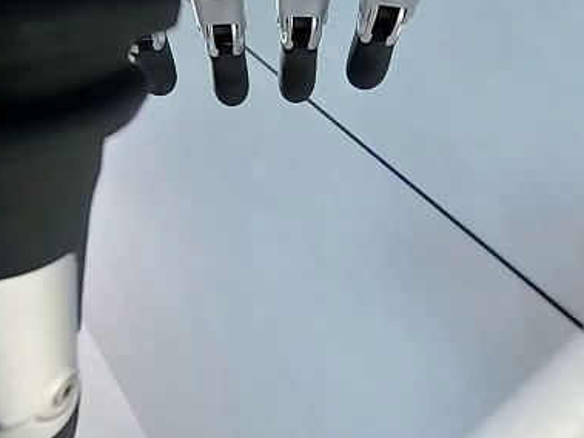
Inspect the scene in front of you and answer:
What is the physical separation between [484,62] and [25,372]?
53.5 centimetres

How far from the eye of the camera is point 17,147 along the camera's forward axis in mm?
45

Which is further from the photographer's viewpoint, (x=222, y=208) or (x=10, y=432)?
(x=222, y=208)

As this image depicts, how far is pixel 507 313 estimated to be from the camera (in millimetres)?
496

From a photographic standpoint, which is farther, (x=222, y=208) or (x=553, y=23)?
(x=222, y=208)

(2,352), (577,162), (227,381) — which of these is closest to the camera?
(2,352)

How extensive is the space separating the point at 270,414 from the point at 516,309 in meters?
0.351

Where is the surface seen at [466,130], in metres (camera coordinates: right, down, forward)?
(0.178, -0.092, 0.520)

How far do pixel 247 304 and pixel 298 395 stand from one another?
14.0 centimetres

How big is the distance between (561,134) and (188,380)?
2.002ft

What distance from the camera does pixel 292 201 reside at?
64.6 centimetres

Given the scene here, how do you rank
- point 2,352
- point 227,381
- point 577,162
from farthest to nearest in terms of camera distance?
point 227,381
point 577,162
point 2,352

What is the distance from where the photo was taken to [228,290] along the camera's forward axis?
2.342ft

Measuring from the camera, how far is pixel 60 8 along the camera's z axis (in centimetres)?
4.2

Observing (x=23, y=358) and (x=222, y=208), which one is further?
(x=222, y=208)

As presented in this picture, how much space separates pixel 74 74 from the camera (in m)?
0.047

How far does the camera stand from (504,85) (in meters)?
0.499

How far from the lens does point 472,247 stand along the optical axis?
51.6cm

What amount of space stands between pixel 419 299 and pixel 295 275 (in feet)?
0.544

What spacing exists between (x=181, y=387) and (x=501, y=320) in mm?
510

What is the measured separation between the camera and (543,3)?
48.0cm

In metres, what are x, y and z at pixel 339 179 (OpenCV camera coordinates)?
(0.058, -0.049, 0.605)

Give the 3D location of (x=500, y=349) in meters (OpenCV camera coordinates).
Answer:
(0.203, 0.128, 0.499)
